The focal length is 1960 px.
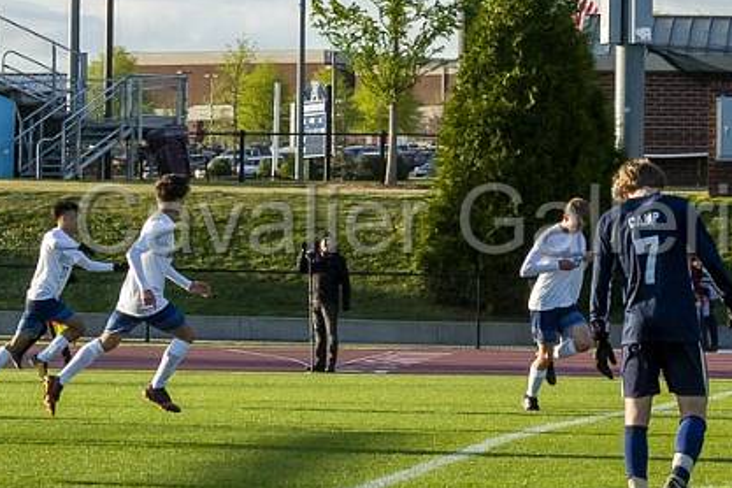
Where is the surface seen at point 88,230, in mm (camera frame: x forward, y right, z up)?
(37628, -5285, 254)

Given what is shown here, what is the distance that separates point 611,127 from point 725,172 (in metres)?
9.31

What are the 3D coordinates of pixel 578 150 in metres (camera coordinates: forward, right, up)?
(32.85, 3.58, 1.58)

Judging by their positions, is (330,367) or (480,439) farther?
(330,367)

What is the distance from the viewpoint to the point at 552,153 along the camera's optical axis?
3275 centimetres

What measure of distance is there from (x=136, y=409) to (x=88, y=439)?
9.03ft

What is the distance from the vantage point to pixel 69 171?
4834 cm

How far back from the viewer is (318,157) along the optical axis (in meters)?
45.1

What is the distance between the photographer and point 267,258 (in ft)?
121

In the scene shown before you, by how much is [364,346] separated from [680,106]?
15677 millimetres

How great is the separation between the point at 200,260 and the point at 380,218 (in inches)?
141

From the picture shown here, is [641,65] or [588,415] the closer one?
[588,415]

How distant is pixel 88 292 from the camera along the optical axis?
35.6 meters

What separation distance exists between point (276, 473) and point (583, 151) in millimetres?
21864

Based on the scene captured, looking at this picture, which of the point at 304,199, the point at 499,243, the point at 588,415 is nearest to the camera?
the point at 588,415

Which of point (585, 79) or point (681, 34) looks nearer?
point (585, 79)

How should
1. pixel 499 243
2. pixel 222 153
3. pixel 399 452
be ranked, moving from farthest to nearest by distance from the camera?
pixel 222 153 → pixel 499 243 → pixel 399 452

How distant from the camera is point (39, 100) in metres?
50.3

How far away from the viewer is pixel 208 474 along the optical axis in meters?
11.5

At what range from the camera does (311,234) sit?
36.8 metres

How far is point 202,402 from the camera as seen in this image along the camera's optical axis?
17.2 meters

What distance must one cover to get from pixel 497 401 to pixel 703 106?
2726 centimetres

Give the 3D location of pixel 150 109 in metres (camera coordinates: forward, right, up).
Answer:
(55.18, -6.05, 3.77)
